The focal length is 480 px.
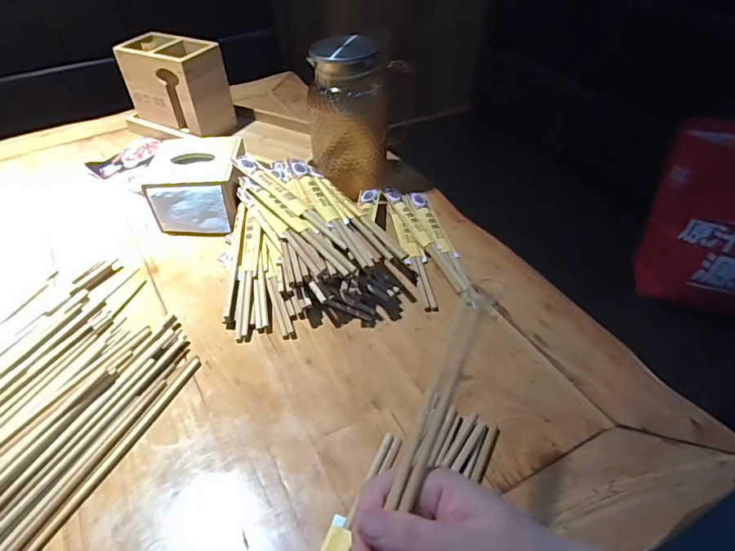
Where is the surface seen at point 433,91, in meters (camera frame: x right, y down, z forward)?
(0.256, -0.722, 1.884)

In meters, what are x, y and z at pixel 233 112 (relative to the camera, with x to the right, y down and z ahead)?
(-0.258, -0.314, 0.909)

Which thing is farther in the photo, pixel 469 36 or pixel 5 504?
pixel 469 36

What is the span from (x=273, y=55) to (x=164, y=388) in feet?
5.20

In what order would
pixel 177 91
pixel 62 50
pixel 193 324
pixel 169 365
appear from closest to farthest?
pixel 169 365 → pixel 193 324 → pixel 177 91 → pixel 62 50

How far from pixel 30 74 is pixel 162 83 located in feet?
3.68

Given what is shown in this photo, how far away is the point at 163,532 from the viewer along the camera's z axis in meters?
0.39

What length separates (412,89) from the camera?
1.79 meters

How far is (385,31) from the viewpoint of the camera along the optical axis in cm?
164.1

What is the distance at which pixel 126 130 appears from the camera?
0.95 m

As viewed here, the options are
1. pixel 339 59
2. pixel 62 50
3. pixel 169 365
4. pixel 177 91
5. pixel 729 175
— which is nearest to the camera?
pixel 169 365

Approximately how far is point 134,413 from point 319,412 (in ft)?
0.61

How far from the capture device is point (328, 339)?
542 millimetres

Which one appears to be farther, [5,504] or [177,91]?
[177,91]

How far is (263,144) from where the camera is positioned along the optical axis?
85.8 centimetres

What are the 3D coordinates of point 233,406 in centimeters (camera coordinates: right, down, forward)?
(-13.7, 13.4, 48.1)

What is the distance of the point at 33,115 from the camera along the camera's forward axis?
163.7 cm

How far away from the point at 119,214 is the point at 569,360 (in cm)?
66.6

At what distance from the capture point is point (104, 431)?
1.470ft

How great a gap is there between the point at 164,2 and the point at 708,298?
180.3 centimetres

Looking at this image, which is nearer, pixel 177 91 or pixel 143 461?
pixel 143 461

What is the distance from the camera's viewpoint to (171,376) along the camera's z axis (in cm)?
50.2

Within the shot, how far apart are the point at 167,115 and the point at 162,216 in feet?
0.98
